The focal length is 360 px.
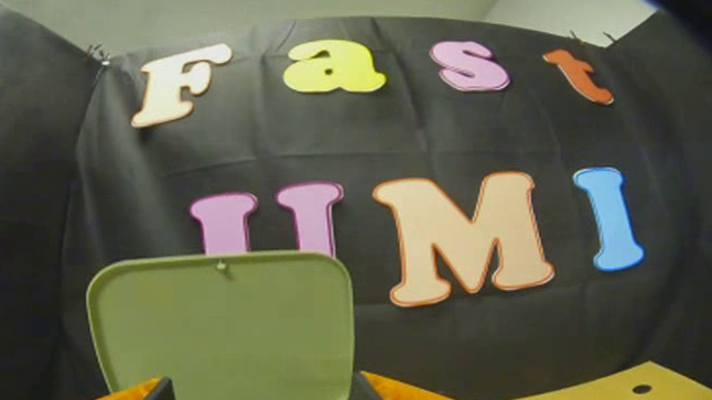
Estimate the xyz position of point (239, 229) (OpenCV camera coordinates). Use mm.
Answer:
(-236, 68, 676)

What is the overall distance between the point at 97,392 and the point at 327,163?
2.730ft

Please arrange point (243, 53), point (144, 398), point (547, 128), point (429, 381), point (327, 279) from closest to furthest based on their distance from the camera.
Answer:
point (144, 398) → point (327, 279) → point (429, 381) → point (547, 128) → point (243, 53)

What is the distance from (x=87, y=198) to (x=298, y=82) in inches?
24.92

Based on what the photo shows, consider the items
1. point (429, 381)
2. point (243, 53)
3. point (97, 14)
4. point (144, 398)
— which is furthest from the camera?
point (97, 14)

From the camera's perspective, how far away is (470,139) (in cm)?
76.2

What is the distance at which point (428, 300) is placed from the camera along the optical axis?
654 mm

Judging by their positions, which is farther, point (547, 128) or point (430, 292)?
point (547, 128)

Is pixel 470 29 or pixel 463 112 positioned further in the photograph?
pixel 470 29

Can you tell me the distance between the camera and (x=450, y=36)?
35.36 inches

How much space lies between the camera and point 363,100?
2.611 feet

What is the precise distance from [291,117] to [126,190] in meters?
0.445

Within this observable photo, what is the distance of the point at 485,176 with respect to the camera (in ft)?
2.382

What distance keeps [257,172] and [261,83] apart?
0.291 m

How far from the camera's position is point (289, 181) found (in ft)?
2.319

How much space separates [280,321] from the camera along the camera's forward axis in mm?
234

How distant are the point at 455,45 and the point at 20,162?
117.7 centimetres

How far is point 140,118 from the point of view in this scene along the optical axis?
30.28 inches

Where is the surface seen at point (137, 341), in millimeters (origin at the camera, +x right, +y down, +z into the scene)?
(-146, 109, 184)

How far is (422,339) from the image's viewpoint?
0.656 meters

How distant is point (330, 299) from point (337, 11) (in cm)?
193.6

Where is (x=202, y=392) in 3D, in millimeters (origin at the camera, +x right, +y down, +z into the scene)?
(-106, 162, 200)

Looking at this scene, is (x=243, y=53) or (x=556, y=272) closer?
(x=556, y=272)
